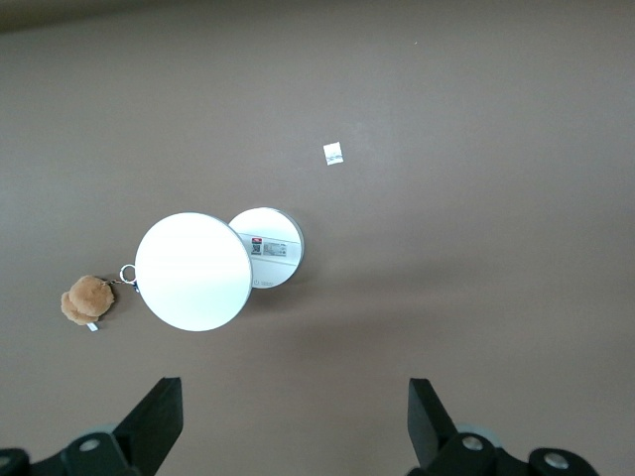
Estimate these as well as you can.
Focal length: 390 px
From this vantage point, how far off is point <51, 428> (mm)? about 649 millimeters
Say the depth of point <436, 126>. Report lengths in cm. about 55.5 centimeters
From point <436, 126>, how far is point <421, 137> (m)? about 0.026 meters
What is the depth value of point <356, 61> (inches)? about 21.7 inches
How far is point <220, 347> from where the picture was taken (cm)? about 61.4 centimeters
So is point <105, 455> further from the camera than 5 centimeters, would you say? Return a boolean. true
